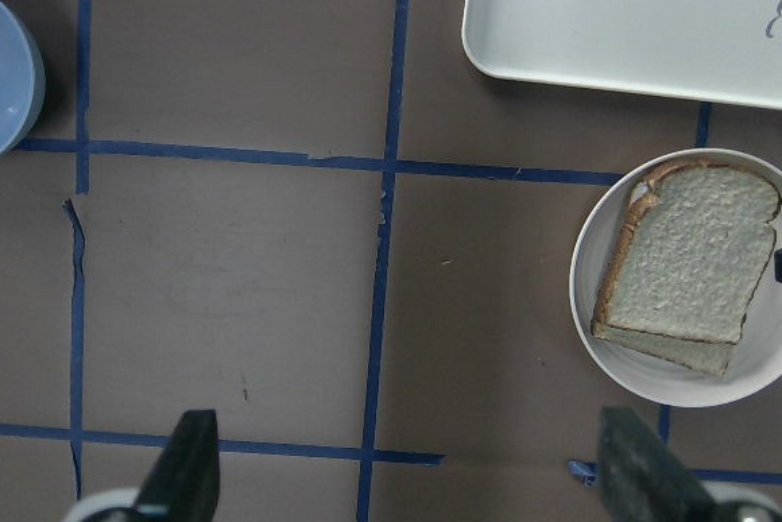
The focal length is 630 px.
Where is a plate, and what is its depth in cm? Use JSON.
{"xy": [649, 377], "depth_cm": 49.1}
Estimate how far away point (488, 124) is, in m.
0.48
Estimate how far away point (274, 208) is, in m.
0.49
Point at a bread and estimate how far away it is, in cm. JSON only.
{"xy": [696, 242], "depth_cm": 44.9}
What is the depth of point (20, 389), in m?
0.51
